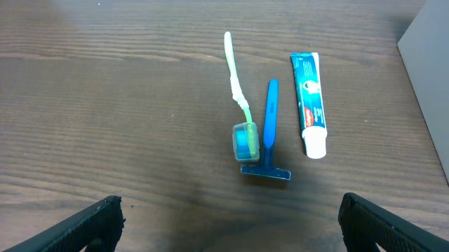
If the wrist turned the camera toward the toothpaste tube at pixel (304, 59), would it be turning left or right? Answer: right
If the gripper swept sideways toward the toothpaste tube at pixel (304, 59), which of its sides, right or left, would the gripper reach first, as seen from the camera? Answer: left
